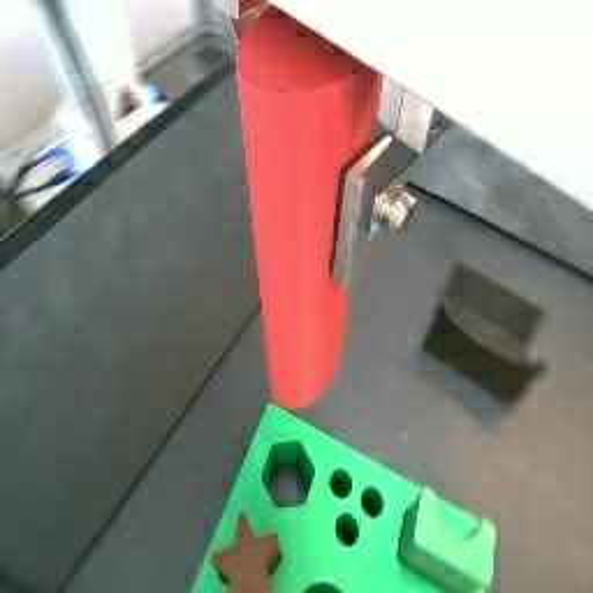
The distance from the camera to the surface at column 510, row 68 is 2.4 in.
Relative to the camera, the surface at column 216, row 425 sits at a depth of 17.1 in.
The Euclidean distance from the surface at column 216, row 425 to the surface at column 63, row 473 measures 6.2 in.
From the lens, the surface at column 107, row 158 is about 16.8 in away.
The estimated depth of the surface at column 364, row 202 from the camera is 4.5 in.
